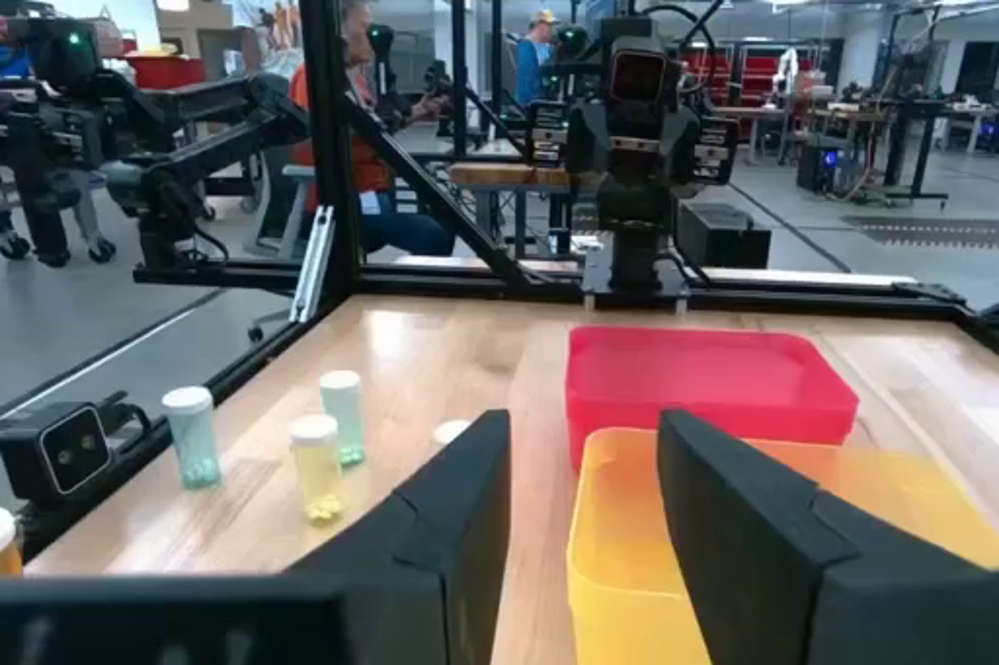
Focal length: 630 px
Operator: How far to go forward till I'm level with the small yellowish bottle near (315, 430), in centimeters?
Robot: Approx. 23.6 centimeters.
Operator: How far to go forward till I'm level with the tiny bottle near (190, 400), in centimeters?
Robot: Approx. 25.2 centimeters.
Operator: Lateral offset, tool tip to the tiny bottle near (190, 400), in centimeters?
Robot: Left 22.5 centimeters.
Operator: How much left-right adjustment before the fingers are lined up with the small yellowish bottle near (315, 430), in centimeters?
Robot: Left 14.4 centimeters.
